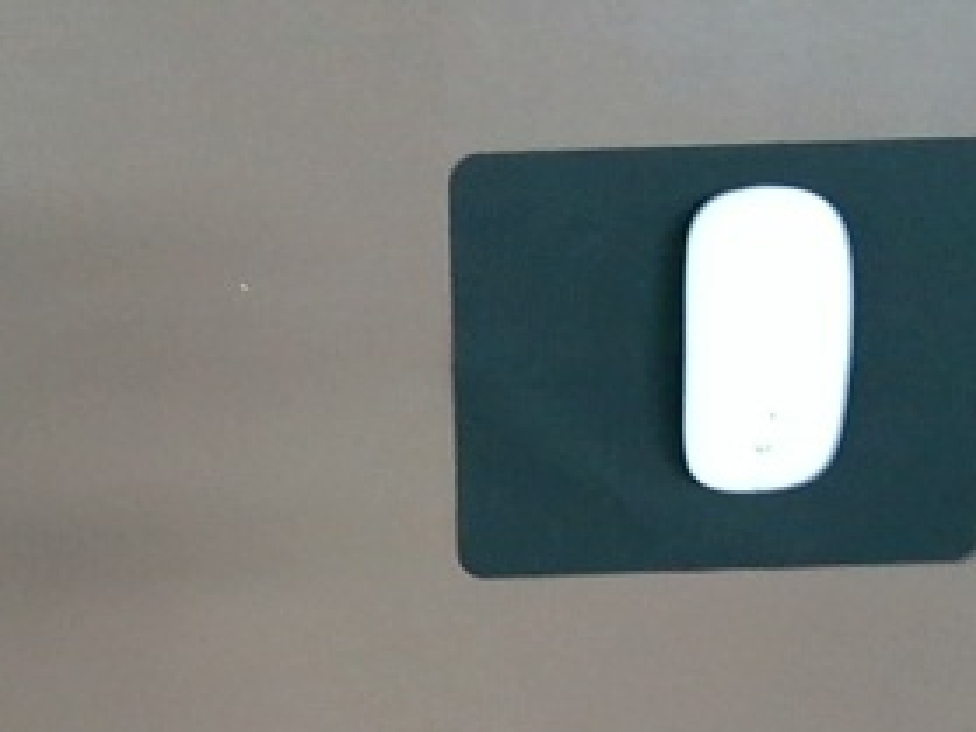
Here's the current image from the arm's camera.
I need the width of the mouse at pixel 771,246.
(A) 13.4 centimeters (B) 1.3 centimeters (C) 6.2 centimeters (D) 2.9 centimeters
C
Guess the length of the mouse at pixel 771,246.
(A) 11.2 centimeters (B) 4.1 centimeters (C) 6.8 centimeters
A
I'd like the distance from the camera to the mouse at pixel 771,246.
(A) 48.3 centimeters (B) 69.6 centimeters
A
